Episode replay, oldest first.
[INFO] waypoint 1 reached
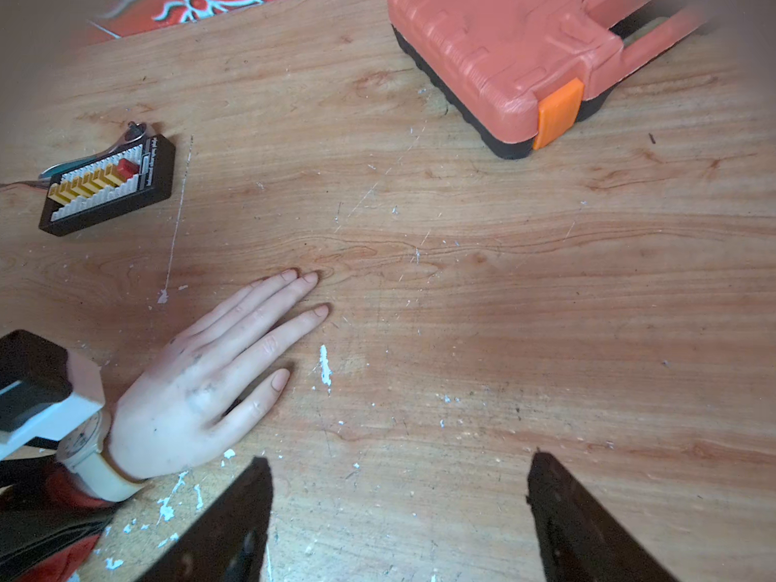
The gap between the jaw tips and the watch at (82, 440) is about 0.246 m.
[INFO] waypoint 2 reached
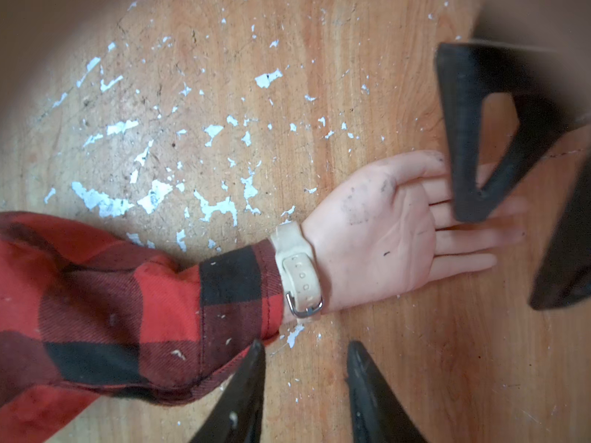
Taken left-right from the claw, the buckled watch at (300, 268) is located 0.005 m left.
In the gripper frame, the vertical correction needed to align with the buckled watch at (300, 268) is 0.002 m up.
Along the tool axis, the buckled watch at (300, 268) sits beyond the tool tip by 0.049 m.
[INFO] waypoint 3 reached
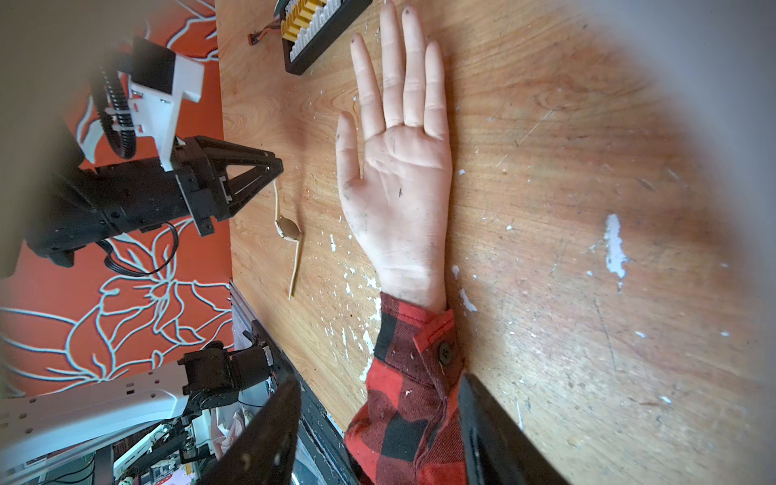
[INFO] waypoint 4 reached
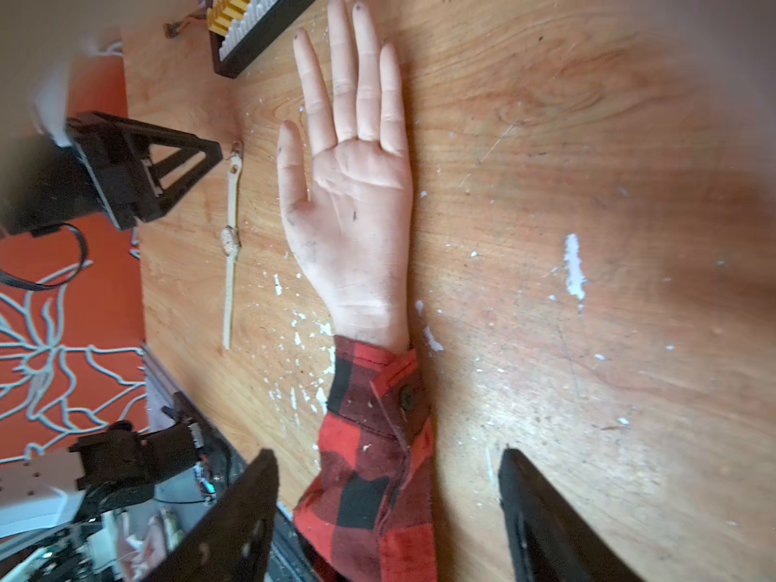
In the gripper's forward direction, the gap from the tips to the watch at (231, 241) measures 0.286 m.
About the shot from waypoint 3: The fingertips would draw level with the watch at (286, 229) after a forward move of 0.291 m.
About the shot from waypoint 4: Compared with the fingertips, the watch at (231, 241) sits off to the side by 0.181 m left.
